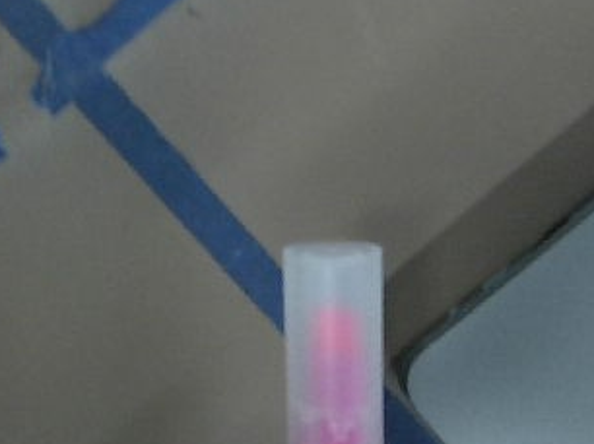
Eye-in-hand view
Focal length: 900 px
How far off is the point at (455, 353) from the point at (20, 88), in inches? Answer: 4.5 in.
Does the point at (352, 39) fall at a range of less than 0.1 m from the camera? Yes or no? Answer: No.
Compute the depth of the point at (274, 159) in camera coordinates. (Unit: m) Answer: 0.202 m.
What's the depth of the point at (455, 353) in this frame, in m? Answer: 0.209 m.
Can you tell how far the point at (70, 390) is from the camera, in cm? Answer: 20.3 cm.
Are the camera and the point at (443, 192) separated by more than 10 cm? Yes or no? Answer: Yes.
